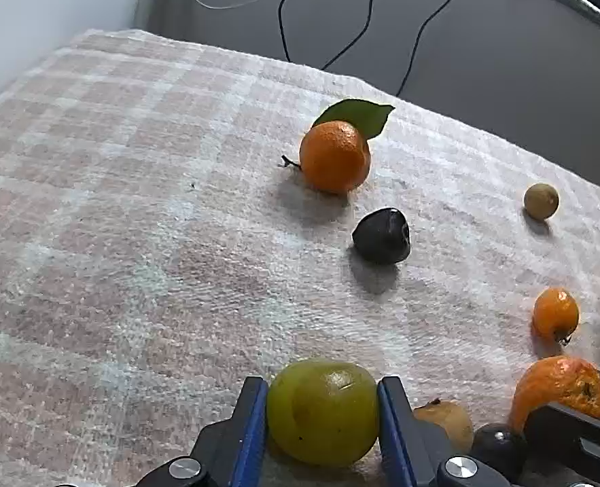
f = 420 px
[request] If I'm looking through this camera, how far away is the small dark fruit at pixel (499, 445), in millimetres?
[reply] I'd estimate 114 mm.
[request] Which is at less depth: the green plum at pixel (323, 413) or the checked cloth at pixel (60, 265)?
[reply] The green plum is the nearer one.
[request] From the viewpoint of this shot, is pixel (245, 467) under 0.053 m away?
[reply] no
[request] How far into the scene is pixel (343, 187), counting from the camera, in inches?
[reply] It's roughly 8.1 in from the lens.
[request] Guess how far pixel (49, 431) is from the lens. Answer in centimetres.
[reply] Around 9.8 cm.
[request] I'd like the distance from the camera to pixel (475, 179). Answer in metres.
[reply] Its depth is about 0.274 m.
